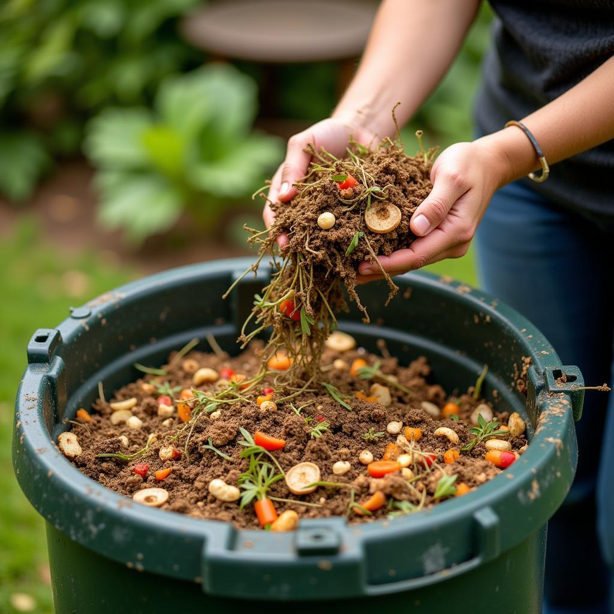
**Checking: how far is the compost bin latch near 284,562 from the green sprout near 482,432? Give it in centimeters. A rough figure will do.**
I'd say 34 centimeters.

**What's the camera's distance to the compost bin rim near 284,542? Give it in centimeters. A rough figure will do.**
99 centimeters, roughly.

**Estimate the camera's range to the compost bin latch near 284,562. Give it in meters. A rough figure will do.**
It's 0.97 meters away.

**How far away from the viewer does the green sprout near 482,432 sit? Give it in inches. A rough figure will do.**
The camera is 49 inches from the green sprout near 482,432.

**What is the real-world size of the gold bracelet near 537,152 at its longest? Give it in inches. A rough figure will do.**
3 inches, roughly.

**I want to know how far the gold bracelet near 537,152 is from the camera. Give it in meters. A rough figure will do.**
Depth: 1.22 meters.

